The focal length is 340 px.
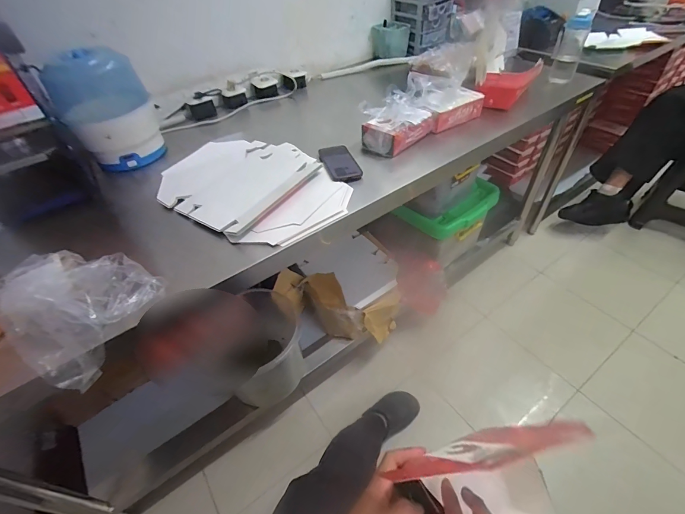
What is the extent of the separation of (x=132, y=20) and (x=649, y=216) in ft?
7.860

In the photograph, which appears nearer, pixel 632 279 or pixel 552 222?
pixel 632 279

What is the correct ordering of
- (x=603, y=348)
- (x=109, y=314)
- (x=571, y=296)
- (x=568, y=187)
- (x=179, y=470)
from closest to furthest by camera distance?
(x=109, y=314), (x=179, y=470), (x=603, y=348), (x=571, y=296), (x=568, y=187)

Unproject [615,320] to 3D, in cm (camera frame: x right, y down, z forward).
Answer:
(112.7, 26.1, 139.2)

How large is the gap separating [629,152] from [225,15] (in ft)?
6.112

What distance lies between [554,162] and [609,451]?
45.21 inches

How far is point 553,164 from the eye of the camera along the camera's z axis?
5.028ft

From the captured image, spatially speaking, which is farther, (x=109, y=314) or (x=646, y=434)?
(x=646, y=434)

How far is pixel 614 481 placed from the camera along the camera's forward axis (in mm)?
1071

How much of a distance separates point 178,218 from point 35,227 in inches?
13.17

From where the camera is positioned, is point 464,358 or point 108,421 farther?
point 464,358

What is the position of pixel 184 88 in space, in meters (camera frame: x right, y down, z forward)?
(-0.568, -0.607, 1.218)

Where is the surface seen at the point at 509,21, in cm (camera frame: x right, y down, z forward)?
(64.3, -90.9, 130.0)

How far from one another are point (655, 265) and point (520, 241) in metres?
0.638

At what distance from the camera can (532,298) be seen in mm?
1503

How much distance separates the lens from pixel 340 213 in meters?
0.744

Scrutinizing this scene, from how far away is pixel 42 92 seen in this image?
84.9cm

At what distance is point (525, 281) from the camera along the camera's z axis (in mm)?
1569

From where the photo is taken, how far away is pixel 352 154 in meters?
0.899

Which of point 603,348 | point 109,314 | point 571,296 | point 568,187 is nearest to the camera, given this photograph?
point 109,314

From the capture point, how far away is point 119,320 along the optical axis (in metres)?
0.567

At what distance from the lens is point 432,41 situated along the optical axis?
4.619ft

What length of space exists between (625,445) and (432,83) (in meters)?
1.287
